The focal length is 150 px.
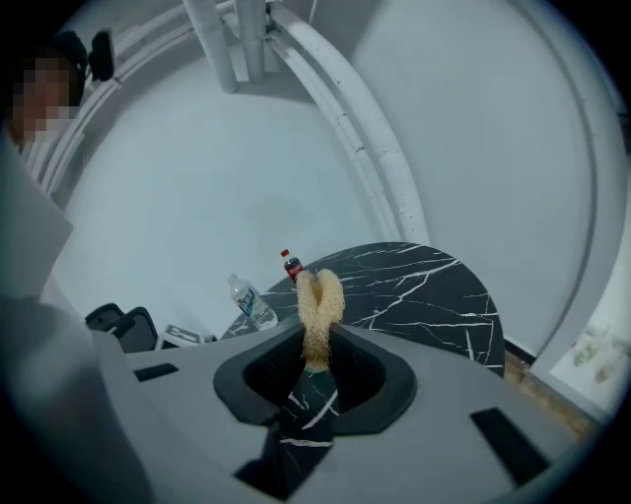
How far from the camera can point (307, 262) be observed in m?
0.932

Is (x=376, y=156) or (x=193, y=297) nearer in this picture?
(x=376, y=156)

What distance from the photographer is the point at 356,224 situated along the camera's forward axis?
3.083ft

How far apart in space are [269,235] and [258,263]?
18.2 centimetres

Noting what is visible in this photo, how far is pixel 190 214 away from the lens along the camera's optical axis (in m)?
0.726

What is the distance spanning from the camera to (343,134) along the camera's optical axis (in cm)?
52.5

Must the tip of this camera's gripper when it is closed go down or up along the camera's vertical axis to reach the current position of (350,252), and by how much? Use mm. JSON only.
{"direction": "up", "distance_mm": 48}

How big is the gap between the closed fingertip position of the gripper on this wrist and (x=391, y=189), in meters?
0.523

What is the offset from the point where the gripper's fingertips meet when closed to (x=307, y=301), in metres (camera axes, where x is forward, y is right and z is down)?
(0.006, -0.001, -0.014)

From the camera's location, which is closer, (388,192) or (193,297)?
(388,192)

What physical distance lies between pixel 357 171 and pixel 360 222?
391mm

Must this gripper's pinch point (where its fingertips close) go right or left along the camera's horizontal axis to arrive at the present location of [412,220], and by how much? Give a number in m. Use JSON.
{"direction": "right", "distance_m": 0.340}

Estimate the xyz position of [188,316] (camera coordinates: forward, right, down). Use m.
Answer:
(0.832, -0.929, 0.473)

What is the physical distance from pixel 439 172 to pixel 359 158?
0.311m

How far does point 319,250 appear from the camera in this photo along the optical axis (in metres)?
0.933

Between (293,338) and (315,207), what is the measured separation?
0.855 metres

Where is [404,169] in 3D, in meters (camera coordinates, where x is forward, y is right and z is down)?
(0.411, 0.286, -0.267)

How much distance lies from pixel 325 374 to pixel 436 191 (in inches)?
25.89

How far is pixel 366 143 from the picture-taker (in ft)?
1.505

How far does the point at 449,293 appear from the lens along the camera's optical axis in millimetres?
221

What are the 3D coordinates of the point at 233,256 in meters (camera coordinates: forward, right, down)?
(0.830, -0.506, 0.030)

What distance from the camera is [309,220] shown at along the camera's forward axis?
885 millimetres

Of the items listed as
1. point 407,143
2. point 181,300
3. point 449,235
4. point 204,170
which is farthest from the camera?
point 181,300

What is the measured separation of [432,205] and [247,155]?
96.9 centimetres

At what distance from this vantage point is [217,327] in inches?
34.98

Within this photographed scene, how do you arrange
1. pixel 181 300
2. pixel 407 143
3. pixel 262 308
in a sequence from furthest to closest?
pixel 181 300 → pixel 407 143 → pixel 262 308
